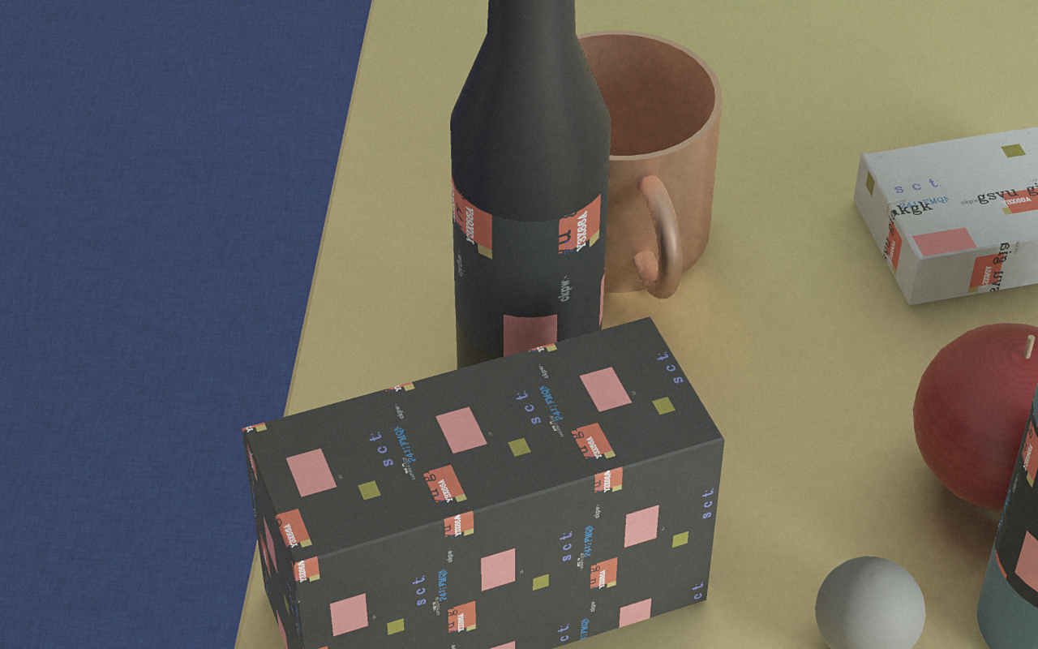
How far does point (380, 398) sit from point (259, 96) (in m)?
1.29

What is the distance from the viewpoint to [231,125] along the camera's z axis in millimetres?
1920

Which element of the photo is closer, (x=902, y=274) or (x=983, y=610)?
(x=983, y=610)

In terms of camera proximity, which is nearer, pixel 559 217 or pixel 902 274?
pixel 559 217

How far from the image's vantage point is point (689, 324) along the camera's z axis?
34.02 inches

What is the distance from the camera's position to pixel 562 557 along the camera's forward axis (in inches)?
27.82

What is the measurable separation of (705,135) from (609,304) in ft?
0.29

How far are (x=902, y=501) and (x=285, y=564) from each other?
26.1 centimetres

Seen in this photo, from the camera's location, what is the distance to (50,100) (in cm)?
194.6

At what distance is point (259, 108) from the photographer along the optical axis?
6.359 ft

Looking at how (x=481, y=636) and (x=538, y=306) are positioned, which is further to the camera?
(x=538, y=306)

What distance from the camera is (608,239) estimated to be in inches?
33.67

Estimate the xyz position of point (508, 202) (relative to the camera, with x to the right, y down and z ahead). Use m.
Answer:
(-0.004, -0.045, 0.735)

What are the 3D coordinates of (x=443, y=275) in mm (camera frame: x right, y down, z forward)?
(-34, -22, 885)

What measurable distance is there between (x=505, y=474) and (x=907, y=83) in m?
0.40

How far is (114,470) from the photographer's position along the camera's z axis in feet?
5.30

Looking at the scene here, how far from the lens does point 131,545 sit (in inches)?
61.46

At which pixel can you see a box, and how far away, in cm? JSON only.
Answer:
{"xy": [491, 501], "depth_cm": 67.4}
